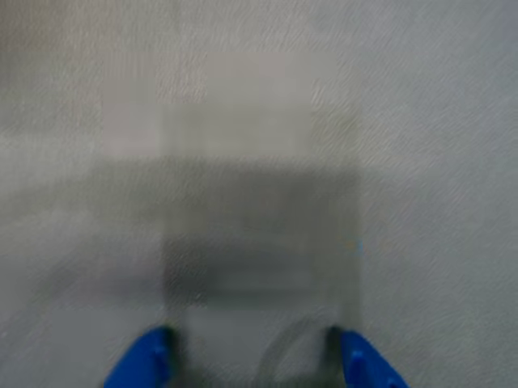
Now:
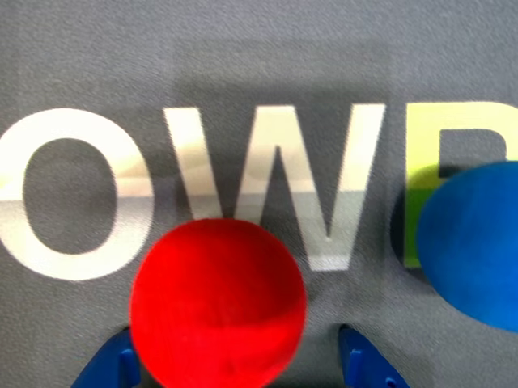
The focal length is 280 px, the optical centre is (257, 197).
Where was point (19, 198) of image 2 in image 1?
out of view
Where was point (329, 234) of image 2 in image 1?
out of view
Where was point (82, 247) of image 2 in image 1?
out of view
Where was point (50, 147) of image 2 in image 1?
out of view
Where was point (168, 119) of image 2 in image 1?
out of view
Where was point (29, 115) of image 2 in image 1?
out of view
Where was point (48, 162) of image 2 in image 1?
out of view
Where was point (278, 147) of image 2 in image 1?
out of view
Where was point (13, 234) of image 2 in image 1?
out of view
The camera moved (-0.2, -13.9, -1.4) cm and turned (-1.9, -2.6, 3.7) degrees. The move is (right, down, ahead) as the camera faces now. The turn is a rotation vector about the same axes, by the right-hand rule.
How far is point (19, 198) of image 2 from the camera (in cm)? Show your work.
Same point in image 1: out of view, so can't triangulate
Depth by eye ≈ 6.5 cm
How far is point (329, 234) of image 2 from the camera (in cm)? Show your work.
Same point in image 1: out of view, so can't triangulate
Depth by eye ≈ 6.7 cm
